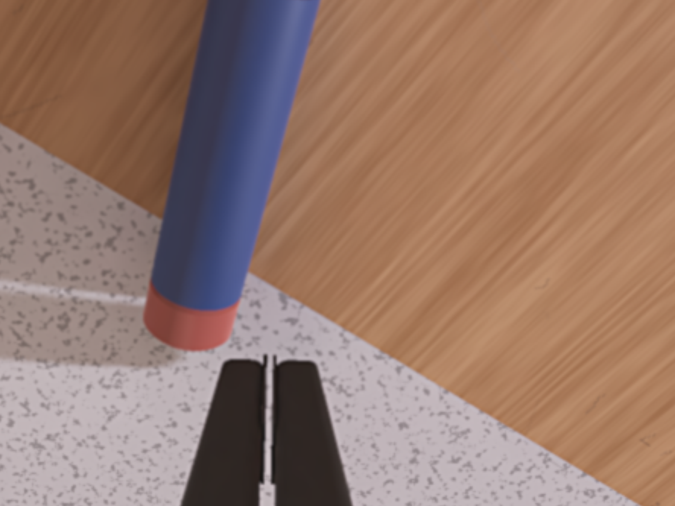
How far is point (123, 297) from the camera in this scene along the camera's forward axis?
15.0 cm

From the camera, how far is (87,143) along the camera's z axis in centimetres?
13.5

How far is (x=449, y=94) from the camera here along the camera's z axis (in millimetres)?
134

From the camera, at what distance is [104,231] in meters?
0.143

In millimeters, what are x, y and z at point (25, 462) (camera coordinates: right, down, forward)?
(-61, 41, 169)

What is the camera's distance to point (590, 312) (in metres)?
0.157

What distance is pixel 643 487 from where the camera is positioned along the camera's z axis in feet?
0.594

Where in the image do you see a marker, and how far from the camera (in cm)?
(239, 104), 11.7 cm

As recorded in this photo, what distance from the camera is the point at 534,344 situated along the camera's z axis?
16.0 centimetres

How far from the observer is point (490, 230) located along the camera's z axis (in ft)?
0.483
